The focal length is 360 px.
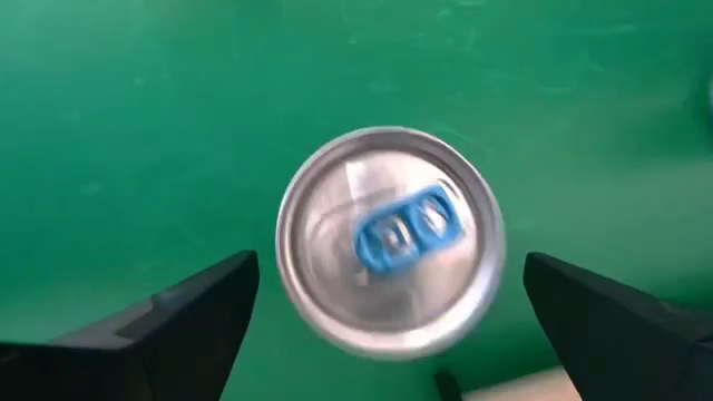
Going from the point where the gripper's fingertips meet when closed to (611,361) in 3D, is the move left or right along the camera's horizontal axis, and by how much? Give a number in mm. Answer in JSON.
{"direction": "right", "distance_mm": 43}

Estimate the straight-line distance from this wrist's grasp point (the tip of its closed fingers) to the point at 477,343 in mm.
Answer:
122

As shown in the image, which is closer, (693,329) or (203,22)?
(693,329)

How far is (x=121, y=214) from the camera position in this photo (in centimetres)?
21.1

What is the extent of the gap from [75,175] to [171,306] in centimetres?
20.0

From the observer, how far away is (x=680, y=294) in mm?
200

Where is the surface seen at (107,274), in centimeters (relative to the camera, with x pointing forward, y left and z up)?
(20.8, 14.7, -4.1)

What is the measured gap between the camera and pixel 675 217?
0.202 m

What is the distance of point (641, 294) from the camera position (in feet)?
0.251

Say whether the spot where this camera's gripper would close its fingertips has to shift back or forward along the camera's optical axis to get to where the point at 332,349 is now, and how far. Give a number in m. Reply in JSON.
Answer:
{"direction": "forward", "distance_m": 0.094}

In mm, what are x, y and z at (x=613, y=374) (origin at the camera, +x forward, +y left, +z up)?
(74, -53, -36)

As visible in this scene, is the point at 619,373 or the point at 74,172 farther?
the point at 74,172

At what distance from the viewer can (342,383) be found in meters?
0.202

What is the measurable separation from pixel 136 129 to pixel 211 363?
0.612 ft

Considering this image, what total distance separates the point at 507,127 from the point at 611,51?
7.7 centimetres

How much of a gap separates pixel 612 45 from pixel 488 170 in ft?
0.347

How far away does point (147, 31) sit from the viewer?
0.721ft

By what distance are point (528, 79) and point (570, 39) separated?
0.036m

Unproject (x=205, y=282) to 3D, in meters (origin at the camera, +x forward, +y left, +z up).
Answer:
(0.081, 0.035, -0.018)

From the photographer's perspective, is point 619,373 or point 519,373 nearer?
point 619,373

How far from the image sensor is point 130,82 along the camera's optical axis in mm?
217

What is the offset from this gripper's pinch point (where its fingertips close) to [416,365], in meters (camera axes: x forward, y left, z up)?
(0.091, -0.021, -0.071)

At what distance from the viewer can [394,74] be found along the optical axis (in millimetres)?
213

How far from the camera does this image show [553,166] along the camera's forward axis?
0.206 meters

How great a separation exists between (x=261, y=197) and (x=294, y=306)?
65 mm
